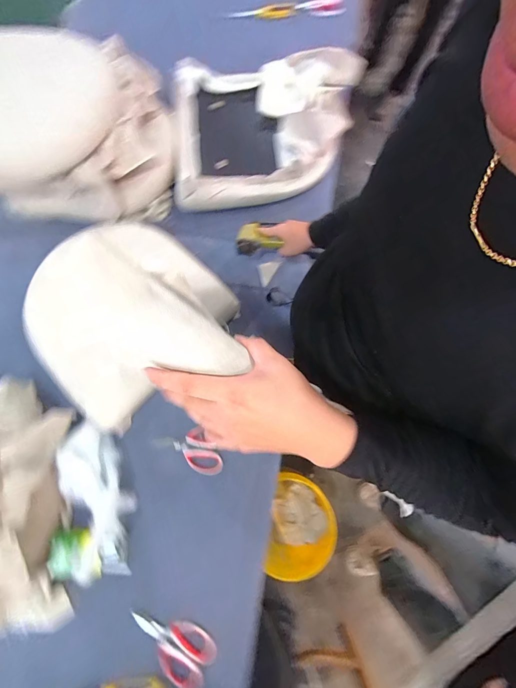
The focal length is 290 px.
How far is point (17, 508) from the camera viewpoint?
1.865ft

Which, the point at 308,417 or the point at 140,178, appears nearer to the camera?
the point at 308,417

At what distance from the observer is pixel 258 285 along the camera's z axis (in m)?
0.81

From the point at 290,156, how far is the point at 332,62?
0.27m

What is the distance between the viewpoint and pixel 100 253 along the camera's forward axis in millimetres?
746

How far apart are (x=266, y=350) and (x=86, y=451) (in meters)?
0.57

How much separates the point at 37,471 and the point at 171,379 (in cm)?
53.7

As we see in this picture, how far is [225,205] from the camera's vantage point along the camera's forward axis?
81.9 centimetres

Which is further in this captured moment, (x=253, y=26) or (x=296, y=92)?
(x=253, y=26)

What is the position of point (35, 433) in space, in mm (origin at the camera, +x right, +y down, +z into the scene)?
(-467, 189, 612)

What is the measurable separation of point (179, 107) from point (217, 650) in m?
1.37

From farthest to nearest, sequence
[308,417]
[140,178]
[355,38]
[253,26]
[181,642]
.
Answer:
[355,38], [253,26], [140,178], [181,642], [308,417]

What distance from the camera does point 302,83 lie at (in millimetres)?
829

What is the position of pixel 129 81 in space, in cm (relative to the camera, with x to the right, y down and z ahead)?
(-34.2, -70.0, 77.5)

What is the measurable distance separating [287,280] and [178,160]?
46.6 cm

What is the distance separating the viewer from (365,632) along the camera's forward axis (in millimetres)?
1191

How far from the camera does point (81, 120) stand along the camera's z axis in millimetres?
789

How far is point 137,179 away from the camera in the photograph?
0.79 m

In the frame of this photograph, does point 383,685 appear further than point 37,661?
Yes

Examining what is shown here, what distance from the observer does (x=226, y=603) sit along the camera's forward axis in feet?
2.21

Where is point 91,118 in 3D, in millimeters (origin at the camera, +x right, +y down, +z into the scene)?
(-453, -615, 793)

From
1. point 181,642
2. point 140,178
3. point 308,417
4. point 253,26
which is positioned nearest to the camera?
point 308,417

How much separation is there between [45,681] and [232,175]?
1.26 m
